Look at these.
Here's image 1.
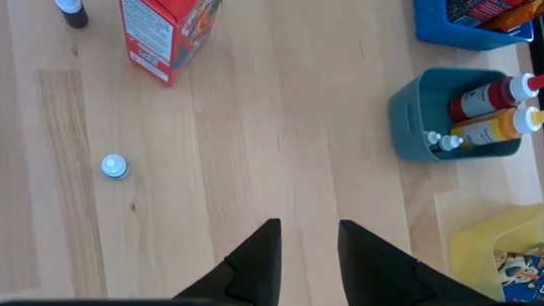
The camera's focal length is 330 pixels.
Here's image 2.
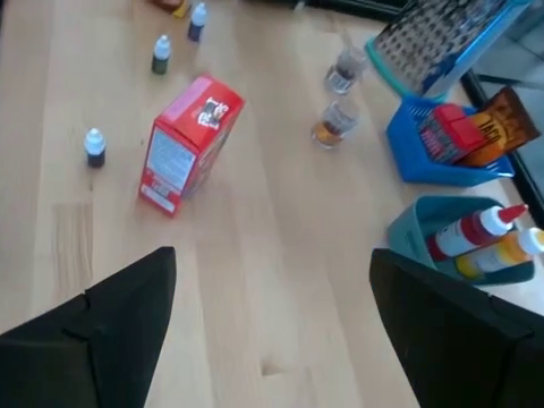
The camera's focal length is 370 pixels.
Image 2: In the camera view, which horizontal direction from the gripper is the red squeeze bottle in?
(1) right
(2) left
1
